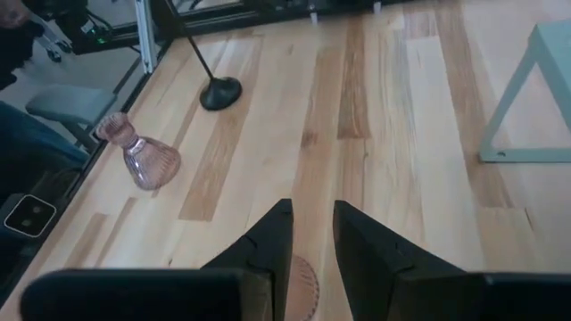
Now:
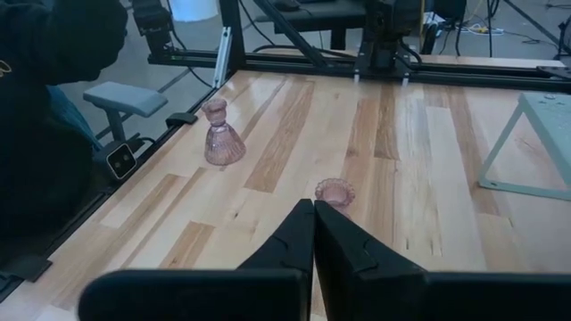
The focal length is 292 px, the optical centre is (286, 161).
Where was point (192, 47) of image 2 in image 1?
[118, 21]
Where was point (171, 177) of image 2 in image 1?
[99, 218]
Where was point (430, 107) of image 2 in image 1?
[412, 40]
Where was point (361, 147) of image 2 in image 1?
[321, 126]
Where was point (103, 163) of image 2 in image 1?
[2, 230]
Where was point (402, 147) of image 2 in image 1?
[375, 115]
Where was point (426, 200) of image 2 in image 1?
[406, 197]
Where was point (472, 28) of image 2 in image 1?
out of view
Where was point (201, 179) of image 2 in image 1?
[131, 215]
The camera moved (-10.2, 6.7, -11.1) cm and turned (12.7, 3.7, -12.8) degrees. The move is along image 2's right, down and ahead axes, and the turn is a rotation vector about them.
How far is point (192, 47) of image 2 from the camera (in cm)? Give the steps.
In image 1: (118, 21)
Lens distortion: small
Corrected for the turn = (118, 21) rotated by (-12.7, -3.7, 12.8) degrees = (135, 57)
Shift in x = 135 − 192 = -57 px
Pixels from centre = 135 − 286 = -151 px
Depth = (focal length × move right − pixels from centre × move ahead) / shift = (292 × (-10.2) − (-151) × (-11.1)) / (-57) = (-2978.4 − 1676.1) / (-57) = -4654.5 / (-57) = 81.7 cm
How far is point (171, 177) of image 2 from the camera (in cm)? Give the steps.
In image 1: (99, 218)
Lens distortion: small
Corrected for the turn = (99, 218) rotated by (-12.7, -3.7, 12.8) degrees = (43, 242)
Shift in x = 43 − 171 = -128 px
Pixels from centre = 43 − 286 = -243 px
Depth = (focal length × move right − pixels from centre × move ahead) / shift = (292 × (-10.2) − (-243) × (-11.1)) / (-128) = (-2978.4 − 2697.3) / (-128) = -5675.7 / (-128) = 44.3 cm
